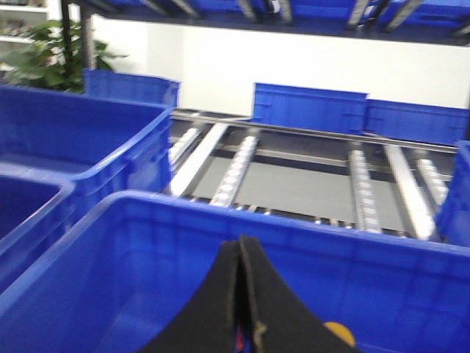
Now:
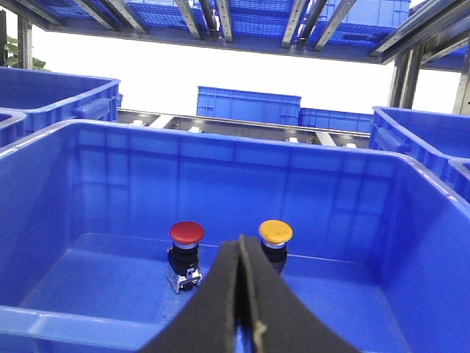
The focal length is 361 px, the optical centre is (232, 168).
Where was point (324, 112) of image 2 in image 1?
[393, 104]
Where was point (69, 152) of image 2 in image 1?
[116, 227]
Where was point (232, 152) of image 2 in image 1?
[287, 238]
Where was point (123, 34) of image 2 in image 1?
[178, 20]
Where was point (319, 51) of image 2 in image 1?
[390, 32]
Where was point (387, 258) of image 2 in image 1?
out of view
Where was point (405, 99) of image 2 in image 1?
out of view
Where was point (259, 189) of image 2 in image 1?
[317, 276]
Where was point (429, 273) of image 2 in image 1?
out of view
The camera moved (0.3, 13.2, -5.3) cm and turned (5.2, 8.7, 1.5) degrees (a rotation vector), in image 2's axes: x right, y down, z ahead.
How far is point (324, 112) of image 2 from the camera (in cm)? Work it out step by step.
Same point in image 1: (393, 104)
Lens distortion: small
With the camera's turn undone = (393, 104) rotated by (-5.2, -8.7, -1.5) degrees = (328, 137)
Shift in y = 137 - 112 = 25 px
Pixels from centre = 137 - 168 = -31 px
Depth = (focal length * move down - pixels from centre * move ahead) / shift = (361 * 13.2 - (-31) * (-5.3)) / 25 = (4765.2 - 164.3) / 25 = 4600.9 / 25 = 184.0 cm
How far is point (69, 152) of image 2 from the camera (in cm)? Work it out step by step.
Same point in image 1: (116, 227)
Lens distortion: small
With the camera's turn undone = (116, 227) rotated by (-5.2, -8.7, -1.5) degrees = (51, 270)
Shift in y = 270 - 152 = 118 px
Pixels from centre = 270 - 168 = 102 px
Depth = (focal length * move down - pixels from centre * move ahead) / shift = (361 * 13.2 - 102 * (-5.3)) / 118 = (4765.2 - (-540.6)) / 118 = 5305.8 / 118 = 45.0 cm
